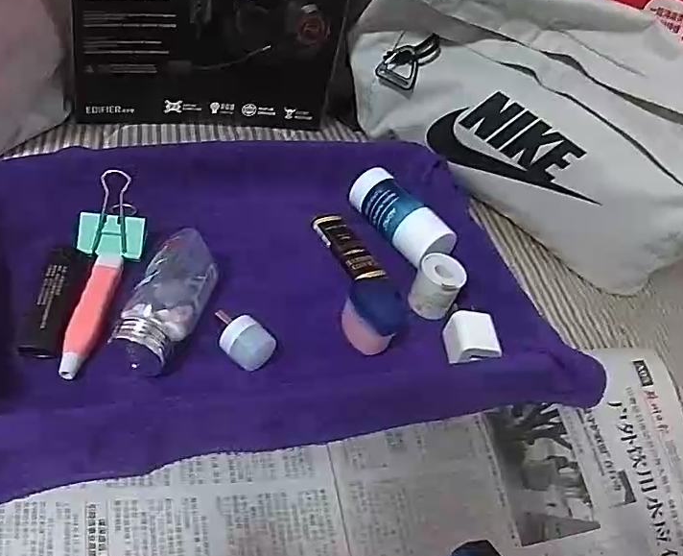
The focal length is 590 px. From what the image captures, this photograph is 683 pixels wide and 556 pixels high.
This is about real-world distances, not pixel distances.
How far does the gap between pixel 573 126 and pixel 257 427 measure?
0.32 m

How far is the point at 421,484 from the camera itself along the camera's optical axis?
29.2 centimetres

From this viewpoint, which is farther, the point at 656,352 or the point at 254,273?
the point at 656,352

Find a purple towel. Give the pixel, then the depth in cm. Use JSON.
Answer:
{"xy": [268, 412], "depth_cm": 26.4}

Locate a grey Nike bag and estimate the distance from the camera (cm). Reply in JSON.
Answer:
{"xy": [575, 143], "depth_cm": 41.3}

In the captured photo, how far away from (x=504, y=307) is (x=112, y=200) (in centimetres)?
26.4

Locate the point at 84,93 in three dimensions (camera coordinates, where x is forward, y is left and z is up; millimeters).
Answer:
(424, 195, 155)

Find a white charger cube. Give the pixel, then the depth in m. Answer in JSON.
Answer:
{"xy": [471, 337], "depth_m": 0.333}

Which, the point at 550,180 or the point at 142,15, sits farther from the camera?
the point at 550,180

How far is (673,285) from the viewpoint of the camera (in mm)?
510

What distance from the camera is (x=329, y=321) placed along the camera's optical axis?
34.7cm

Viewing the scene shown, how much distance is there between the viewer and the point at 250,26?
425mm

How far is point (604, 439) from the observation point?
0.34m

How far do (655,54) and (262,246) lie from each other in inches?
13.82

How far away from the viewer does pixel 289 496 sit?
26.7cm

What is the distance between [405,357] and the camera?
34.2 centimetres

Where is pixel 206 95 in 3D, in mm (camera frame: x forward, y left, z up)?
(459, 103, 152)

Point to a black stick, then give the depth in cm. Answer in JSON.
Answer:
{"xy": [47, 302], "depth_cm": 29.2}

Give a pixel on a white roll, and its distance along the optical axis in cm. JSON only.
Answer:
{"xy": [437, 282], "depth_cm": 35.2}

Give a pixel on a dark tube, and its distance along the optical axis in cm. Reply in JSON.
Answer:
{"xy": [349, 253], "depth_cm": 37.9}

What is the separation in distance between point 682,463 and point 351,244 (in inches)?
10.83

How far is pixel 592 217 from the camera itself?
42.6cm
